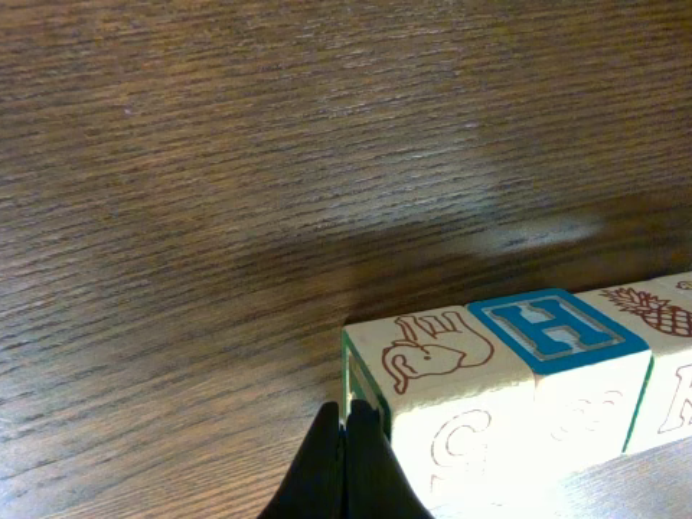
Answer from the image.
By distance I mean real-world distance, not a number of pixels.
A straight line from the spot at column 646, row 436 to the spot at column 499, row 310 would be 0.046 metres long.
A straight line from the spot at column 276, row 208 to the spot at column 189, row 253 would be 0.019 metres long.
A straight line from the spot at column 313, row 294 to the spot at column 205, row 495 would be 0.058 metres long.
